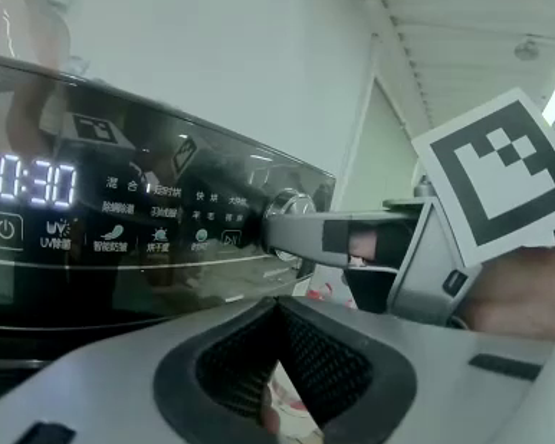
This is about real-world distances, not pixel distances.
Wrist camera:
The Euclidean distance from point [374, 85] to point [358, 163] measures 0.92 meters.
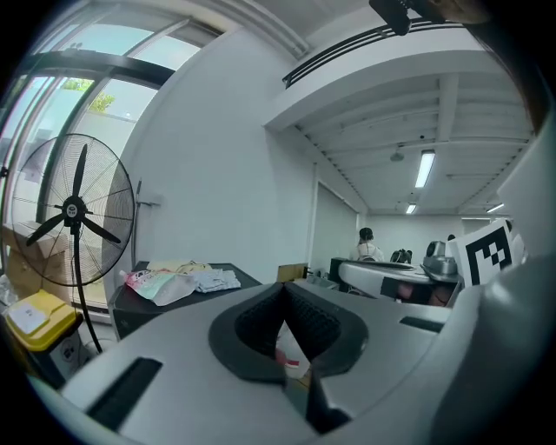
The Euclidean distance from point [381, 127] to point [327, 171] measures 1.27 meters.
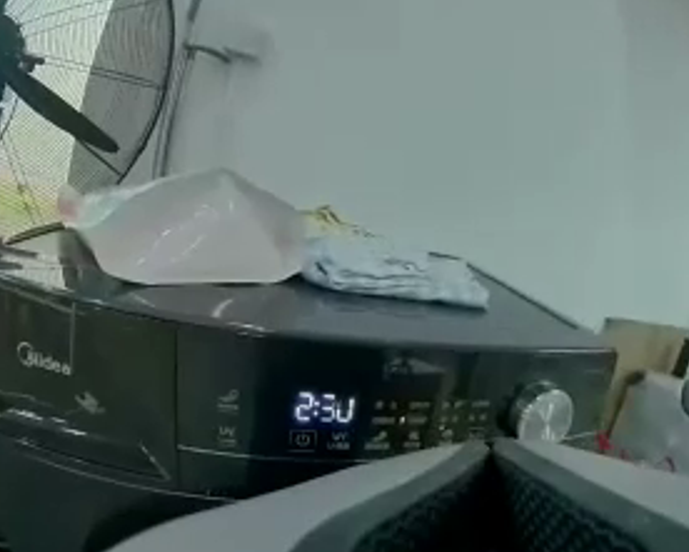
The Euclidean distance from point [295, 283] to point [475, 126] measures 0.83 meters.
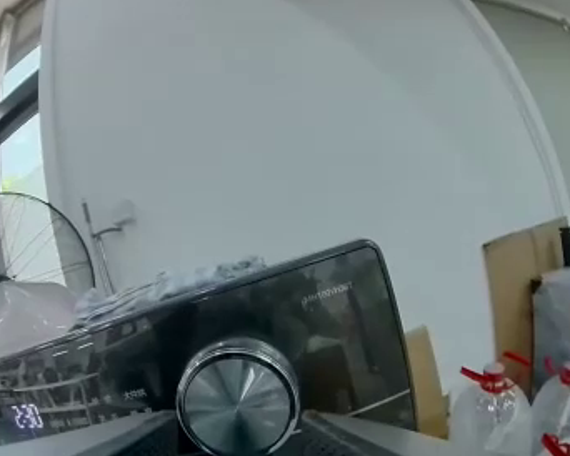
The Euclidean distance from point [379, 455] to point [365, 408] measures 0.08 meters.
